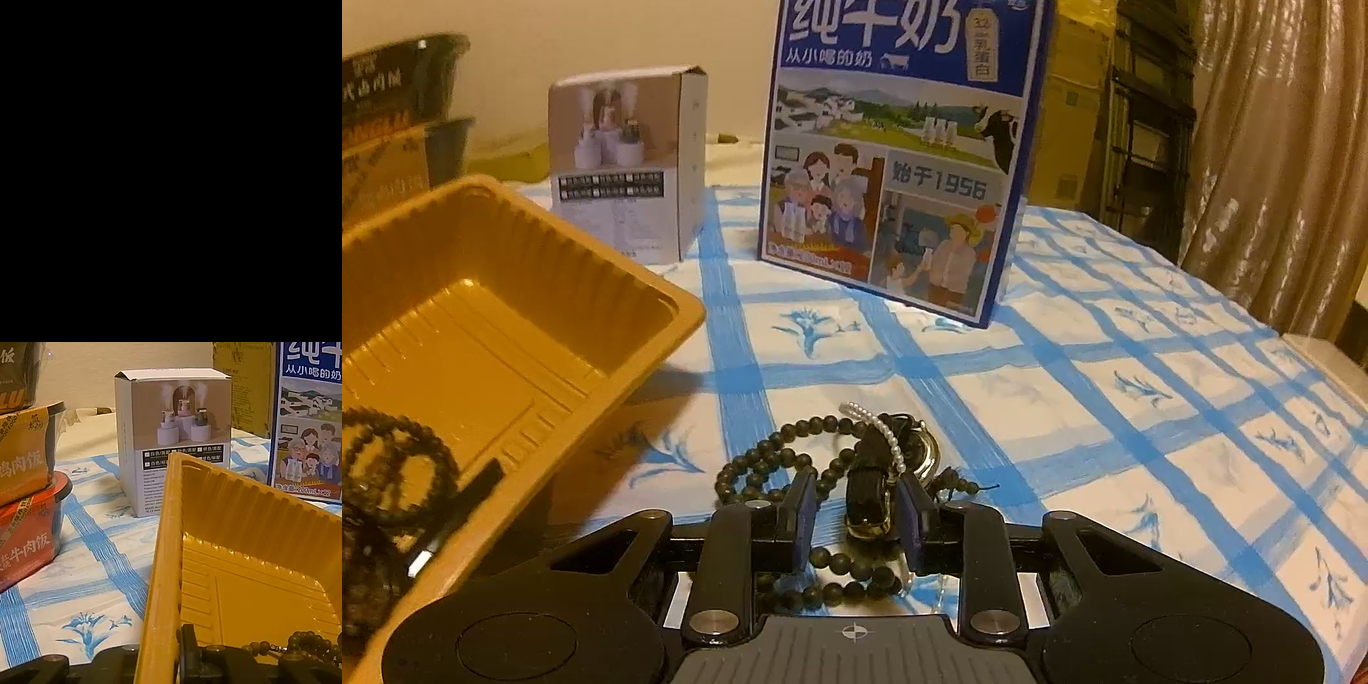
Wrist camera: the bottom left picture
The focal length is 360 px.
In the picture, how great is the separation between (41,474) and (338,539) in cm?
30.7

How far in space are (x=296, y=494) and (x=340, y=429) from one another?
0.408ft

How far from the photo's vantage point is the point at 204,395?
1.433 ft

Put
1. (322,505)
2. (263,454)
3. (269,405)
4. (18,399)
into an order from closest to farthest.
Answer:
1. (18,399)
2. (322,505)
3. (263,454)
4. (269,405)

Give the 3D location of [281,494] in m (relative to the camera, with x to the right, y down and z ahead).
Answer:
(0.103, -0.018, 0.326)

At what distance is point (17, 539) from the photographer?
32.8 centimetres

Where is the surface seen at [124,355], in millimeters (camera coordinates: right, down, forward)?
(-163, -554, 1168)

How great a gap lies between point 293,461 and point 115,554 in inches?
11.90

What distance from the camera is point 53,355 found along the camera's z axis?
3.462 ft

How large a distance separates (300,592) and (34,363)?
337 millimetres

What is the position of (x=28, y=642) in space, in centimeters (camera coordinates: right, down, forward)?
(-11.9, 10.6, 26.7)

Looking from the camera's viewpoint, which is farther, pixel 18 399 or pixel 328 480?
pixel 328 480

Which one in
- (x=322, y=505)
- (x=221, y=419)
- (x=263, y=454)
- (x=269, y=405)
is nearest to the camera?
(x=221, y=419)

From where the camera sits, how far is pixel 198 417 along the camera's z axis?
0.45 meters

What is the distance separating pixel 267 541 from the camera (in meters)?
0.33

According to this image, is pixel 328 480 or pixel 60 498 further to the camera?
pixel 328 480

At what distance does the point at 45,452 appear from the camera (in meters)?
0.34

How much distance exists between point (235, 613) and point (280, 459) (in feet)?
1.09

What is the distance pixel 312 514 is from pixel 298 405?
0.741ft

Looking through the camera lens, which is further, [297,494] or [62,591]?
[297,494]

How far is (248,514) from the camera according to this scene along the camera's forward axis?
0.33 m

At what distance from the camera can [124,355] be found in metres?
1.17

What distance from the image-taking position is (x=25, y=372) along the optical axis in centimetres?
30.2
